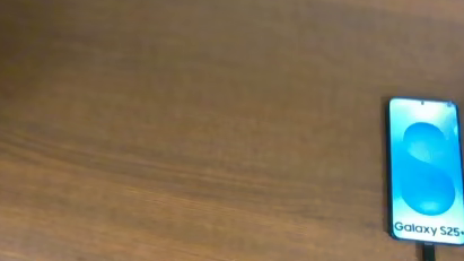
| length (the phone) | 15.6 centimetres |
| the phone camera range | 37.1 centimetres |
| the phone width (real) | 7.7 centimetres |
